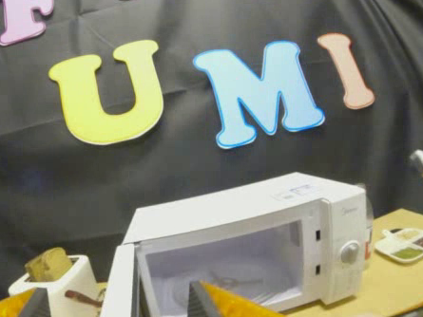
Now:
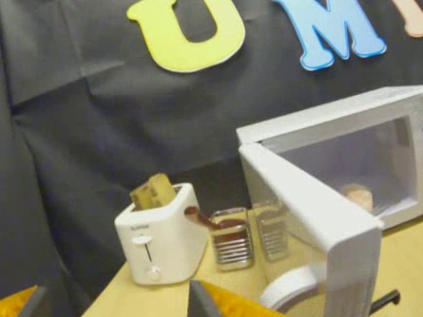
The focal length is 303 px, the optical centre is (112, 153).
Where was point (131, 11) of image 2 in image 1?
[54, 71]
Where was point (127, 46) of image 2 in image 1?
[46, 106]
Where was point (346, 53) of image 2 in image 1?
[273, 128]
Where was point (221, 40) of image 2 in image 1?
[137, 114]
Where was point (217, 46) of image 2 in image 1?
[132, 120]
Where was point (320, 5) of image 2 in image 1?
[254, 73]
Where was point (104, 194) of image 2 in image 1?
[11, 250]
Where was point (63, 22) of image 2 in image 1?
out of view
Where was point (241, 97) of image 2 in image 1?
[153, 170]
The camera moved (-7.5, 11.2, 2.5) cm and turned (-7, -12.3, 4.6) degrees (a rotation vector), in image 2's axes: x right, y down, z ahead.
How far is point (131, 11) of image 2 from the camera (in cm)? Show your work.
Same point in image 1: (54, 71)
Lens distortion: too large to triangulate
Depth ≈ 89.2 cm
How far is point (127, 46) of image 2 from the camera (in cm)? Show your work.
Same point in image 1: (46, 106)
Lens distortion: too large to triangulate
Depth ≈ 90.7 cm
